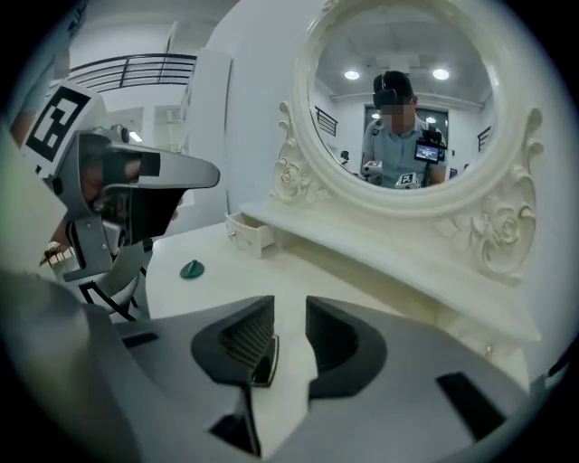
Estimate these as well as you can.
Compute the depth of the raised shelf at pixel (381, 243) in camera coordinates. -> 22.6 cm
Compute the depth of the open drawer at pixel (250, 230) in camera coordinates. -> 29.2 cm
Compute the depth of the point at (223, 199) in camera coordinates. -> 91.5 cm
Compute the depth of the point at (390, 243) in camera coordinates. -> 22.4 cm
